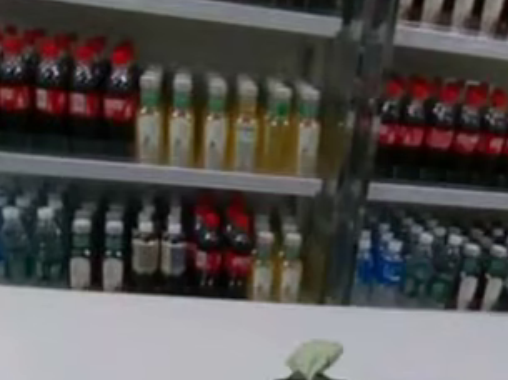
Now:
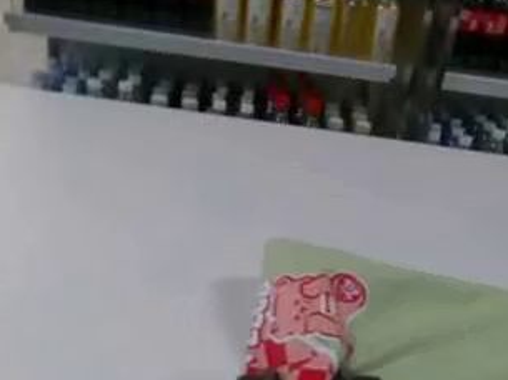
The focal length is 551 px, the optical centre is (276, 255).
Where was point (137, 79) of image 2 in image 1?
[58, 204]
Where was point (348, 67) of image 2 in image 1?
[275, 183]
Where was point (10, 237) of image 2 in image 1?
out of view
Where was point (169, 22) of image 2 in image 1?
[89, 149]
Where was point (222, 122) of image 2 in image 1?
[136, 303]
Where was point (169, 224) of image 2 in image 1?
out of view
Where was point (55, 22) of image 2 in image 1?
out of view
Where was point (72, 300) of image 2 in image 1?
out of view
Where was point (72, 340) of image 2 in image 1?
out of view
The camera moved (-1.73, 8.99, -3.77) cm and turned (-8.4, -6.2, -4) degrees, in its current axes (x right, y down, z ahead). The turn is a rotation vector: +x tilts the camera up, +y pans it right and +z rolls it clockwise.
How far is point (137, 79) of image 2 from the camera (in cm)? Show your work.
Same point in image 1: (58, 204)
Lens distortion: small
Corrected for the turn = (58, 204) rotated by (8.4, 6.2, 4) degrees = (127, 111)
Disparity in y = 111 - 79 = 32 px
Pixels from centre = 111 - 255 = -144 px
Depth = (focal length * move down - pixels from centre * move ahead) / disparity = (551 * 8.99 - (-144) * (-3.77)) / 32 = (4953.49 - 542.88) / 32 = 4410.61 / 32 = 137.8 cm
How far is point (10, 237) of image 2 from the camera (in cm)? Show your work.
Same point in image 1: out of view, so can't triangulate
Depth by eye: about 30.6 cm
